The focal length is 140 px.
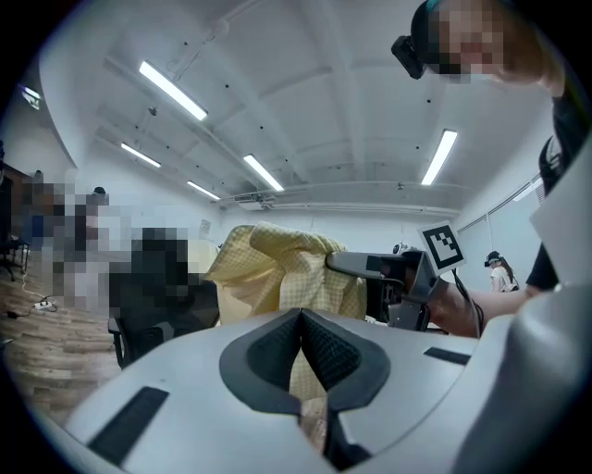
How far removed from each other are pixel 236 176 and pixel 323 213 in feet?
10.481

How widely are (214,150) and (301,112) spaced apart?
238.7 cm

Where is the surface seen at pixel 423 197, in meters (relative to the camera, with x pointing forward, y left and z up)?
(3.096, -3.574, 1.141)

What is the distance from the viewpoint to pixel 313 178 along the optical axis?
420.1cm

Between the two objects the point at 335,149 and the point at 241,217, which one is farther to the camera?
the point at 241,217

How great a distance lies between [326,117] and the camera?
2197 mm

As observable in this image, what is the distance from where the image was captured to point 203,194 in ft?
16.932

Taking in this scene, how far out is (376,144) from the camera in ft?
8.279

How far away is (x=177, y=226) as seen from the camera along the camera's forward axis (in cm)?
445.2

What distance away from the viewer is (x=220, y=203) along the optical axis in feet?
19.600

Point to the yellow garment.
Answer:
(277, 265)

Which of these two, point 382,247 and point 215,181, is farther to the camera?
point 215,181

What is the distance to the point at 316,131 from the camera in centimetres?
258.8

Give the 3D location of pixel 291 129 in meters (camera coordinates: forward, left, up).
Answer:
(2.607, 0.119, 2.380)

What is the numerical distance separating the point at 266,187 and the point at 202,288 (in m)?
4.523

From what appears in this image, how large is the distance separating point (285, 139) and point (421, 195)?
13.050ft

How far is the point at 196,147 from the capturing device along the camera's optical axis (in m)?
3.025

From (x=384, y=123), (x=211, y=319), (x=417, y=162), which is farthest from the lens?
(x=417, y=162)
